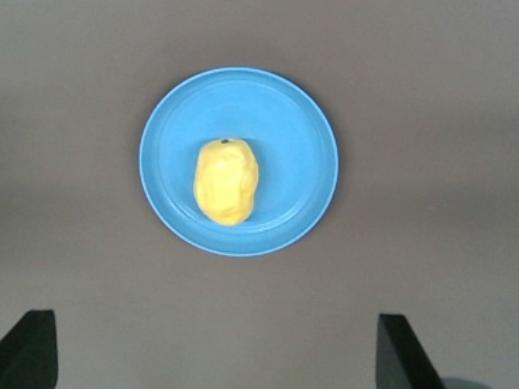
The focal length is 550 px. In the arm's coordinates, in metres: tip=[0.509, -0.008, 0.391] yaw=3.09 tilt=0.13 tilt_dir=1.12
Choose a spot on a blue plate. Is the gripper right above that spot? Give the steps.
Blue plate: at (246, 103)
Spot straight below the gripper: (262, 95)
Error right in the picture ≈ -0.017 m
Error up in the picture ≈ -0.009 m
Picture right, in the arm's axes = (cos(yaw), sin(yaw)) = (cos(3.09), sin(3.09)) = (-0.999, 0.052)
Picture up, in the arm's axes = (-sin(yaw), cos(yaw)) = (-0.052, -0.999)
Move = error right * picture right + error up * picture up = -0.017 * (-0.999, 0.052) + (-0.009) * (-0.052, -0.999) = (0.017, 0.008) m
Goal = tip + move = (0.509, -0.008) + (0.017, 0.008) = (0.526, 0.000) m
Distance to move = sqrt(0.017^2 + 0.008^2) = 0.019 m
Lined up (within 0.02 m)? 0.019 < 0.02, so yes
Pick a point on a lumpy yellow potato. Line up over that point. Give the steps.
Lumpy yellow potato: at (227, 175)
Spot straight below the gripper: (262, 95)
Error right in the picture ≈ -0.031 m
Error up in the picture ≈ -0.069 m
Picture right, in the arm's axes = (cos(yaw), sin(yaw)) = (cos(3.09), sin(3.09)) = (-0.999, 0.052)
Picture up, in the arm's axes = (-sin(yaw), cos(yaw)) = (-0.052, -0.999)
Move = error right * picture right + error up * picture up = -0.031 * (-0.999, 0.052) + (-0.069) * (-0.052, -0.999) = (0.035, 0.067) m
Goal = tip + move = (0.509, -0.008) + (0.035, 0.067) = (0.544, 0.059) m
Distance to move = sqrt(0.035^2 + 0.067^2) = 0.076 m
Lined up before the move (within 0.02 m)? 0.076 >= 0.02, so no
